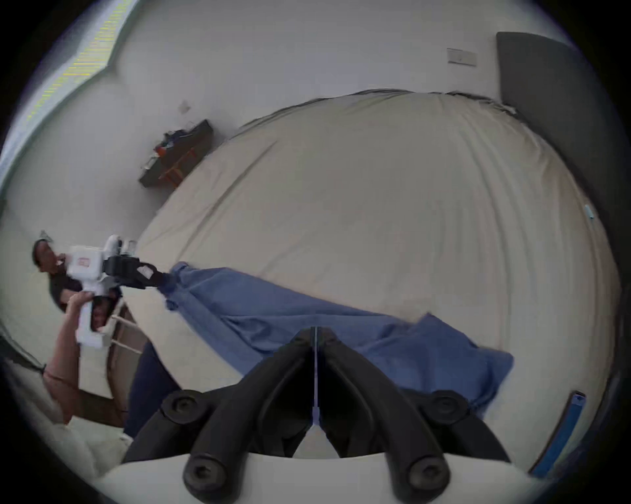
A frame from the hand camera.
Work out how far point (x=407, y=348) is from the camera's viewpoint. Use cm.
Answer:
19.3cm
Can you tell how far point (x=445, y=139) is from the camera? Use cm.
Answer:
37.9cm
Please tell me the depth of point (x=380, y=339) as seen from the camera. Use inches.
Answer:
8.1in
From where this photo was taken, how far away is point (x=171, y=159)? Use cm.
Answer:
108.0cm
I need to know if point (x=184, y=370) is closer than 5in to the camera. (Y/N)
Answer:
N
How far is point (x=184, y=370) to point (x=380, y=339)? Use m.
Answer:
0.358m
